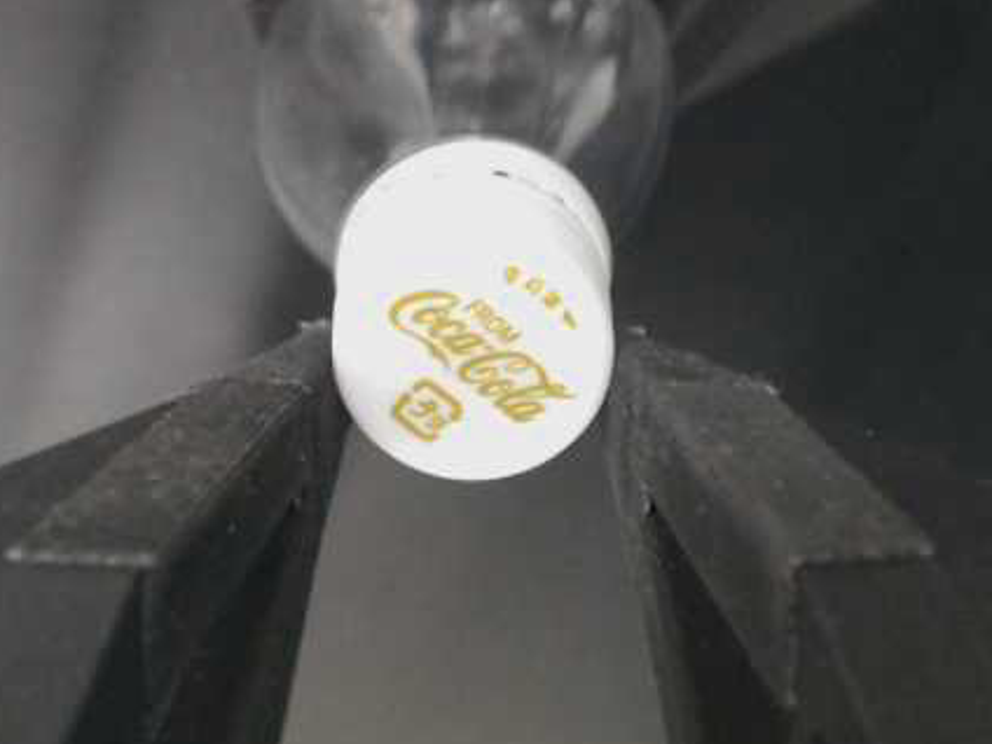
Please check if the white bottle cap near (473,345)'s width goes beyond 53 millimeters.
No

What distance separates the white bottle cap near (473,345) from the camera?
17.6 centimeters

